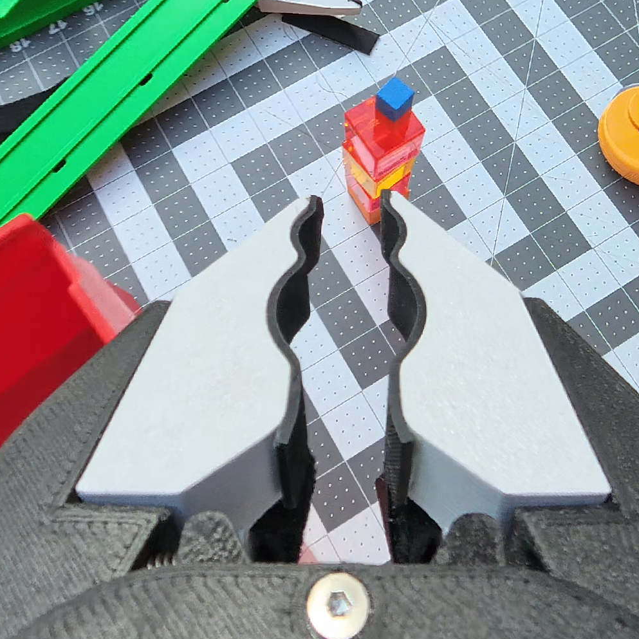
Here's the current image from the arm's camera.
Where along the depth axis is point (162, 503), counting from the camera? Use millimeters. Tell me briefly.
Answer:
From the lens, point (162, 503) is about 69 mm away.
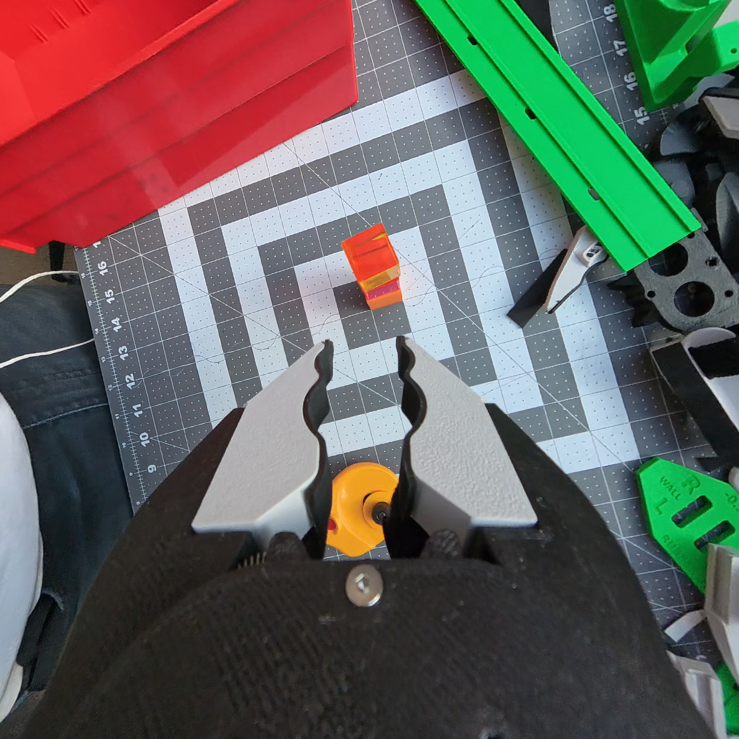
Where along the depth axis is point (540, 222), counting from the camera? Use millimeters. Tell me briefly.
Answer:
From the lens, point (540, 222) is about 225 mm away.
